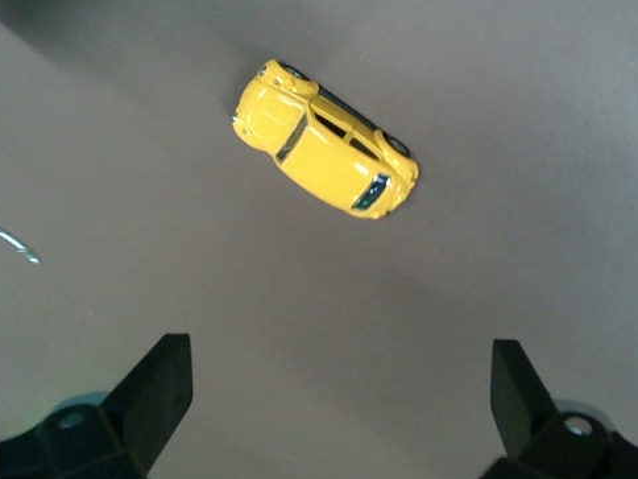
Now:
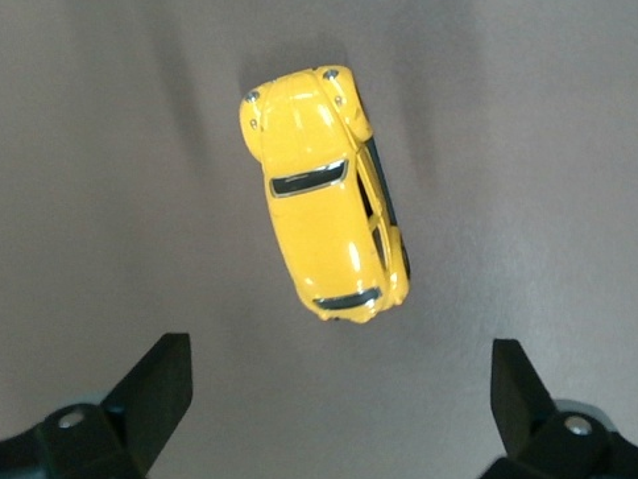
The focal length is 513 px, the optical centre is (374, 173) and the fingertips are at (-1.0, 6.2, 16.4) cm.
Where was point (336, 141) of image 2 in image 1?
[292, 106]
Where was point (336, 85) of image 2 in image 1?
[270, 74]
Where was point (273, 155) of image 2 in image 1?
[266, 140]
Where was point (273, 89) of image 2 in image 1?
[241, 104]
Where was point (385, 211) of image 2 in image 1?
[359, 124]
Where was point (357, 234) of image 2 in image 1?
[341, 151]
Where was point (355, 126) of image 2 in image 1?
[300, 89]
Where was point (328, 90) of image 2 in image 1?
[268, 81]
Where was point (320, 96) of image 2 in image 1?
[269, 88]
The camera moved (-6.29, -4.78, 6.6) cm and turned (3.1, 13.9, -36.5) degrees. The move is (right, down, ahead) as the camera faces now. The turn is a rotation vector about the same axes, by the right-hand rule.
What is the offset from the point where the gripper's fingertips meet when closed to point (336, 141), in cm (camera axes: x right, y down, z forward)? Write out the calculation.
Same point in image 1: (292, 106)
Lens distortion: small
With the camera's turn undone = (292, 106) rotated by (-3.1, -13.9, 36.5) degrees = (219, 52)
Disparity in x = 219 - 336 = -117 px
Pixels from centre = 219 - 374 = -155 px
Depth = (focal length · move right - pixels from centre · move ahead) / disparity = (513 · (-6.29) - (-155) · 6.6) / (-117) = (-3226.77 - (-1023)) / (-117) = -2203.77 / (-117) = 18.8 cm
Right of the camera = (x - centre x) · depth / focal length = (336 - 374) · 18.8 / 513 = -1.4 cm
Down from the camera = (y - centre y) · depth / focal length = (141 - 173) · 18.8 / 513 = -1.2 cm
From the fingertips = (right, down, depth) - fingertips = (-1.4, -1.2, 18.8) - (-1.0, 6.2, 16.4) = (-0.4, -7.4, 2.4) cm
Would closing now pinch that exact spot? no
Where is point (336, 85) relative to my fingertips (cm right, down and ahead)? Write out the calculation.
Same point in image 1: (270, 74)
Lens distortion: small
With the camera's turn undone = (270, 74) rotated by (-3.1, -13.9, 36.5) degrees = (220, 11)
Disparity in x = 220 - 336 = -116 px
Pixels from centre = 220 - 374 = -154 px
Depth = (focal length · move right - pixels from centre · move ahead) / disparity = (513 · (-6.29) - (-154) · 6.6) / (-116) = (-3226.77 - (-1016.4)) / (-116) = -2210.37 / (-116) = 19.1 cm
Right of the camera = (x - centre x) · depth / focal length = (336 - 374) · 19.1 / 513 = -1.4 cm
Down from the camera = (y - centre y) · depth / focal length = (85 - 173) · 19.1 / 513 = -3.3 cm
From the fingertips = (right, down, depth) - fingertips = (-1.4, -3.3, 19.1) - (-1.0, 6.2, 16.4) = (-0.4, -9.5, 2.7) cm
Would closing now pinch that exact spot? no
